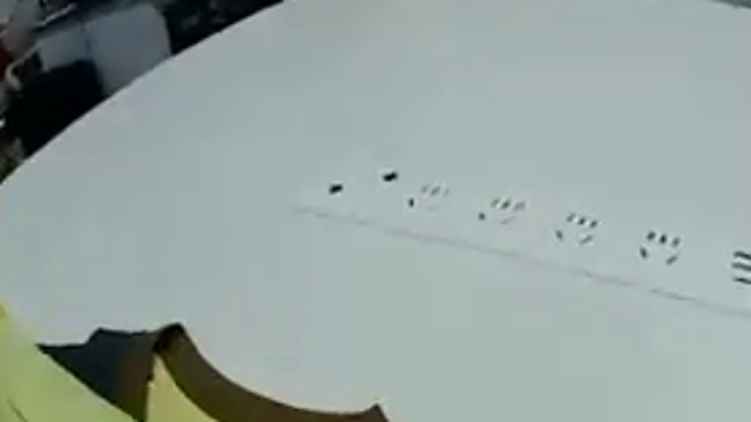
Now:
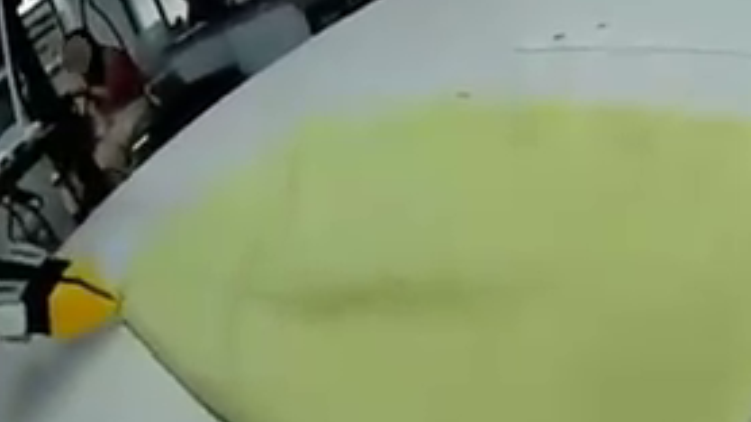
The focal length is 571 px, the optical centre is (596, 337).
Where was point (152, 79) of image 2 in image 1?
[16, 59]
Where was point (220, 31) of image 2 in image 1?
[84, 20]
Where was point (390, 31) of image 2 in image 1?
[186, 108]
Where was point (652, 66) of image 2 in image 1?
[431, 277]
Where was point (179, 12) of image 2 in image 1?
out of view
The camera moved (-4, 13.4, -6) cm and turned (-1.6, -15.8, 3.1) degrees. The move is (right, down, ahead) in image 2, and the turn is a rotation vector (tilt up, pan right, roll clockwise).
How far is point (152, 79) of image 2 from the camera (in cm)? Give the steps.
Same point in image 1: (16, 59)
Lens distortion: too large to triangulate
Estimated depth ≈ 230.1 cm
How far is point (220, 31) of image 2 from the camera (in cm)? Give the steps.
Same point in image 1: (84, 20)
Lens distortion: too large to triangulate
Estimated depth ≈ 176.4 cm
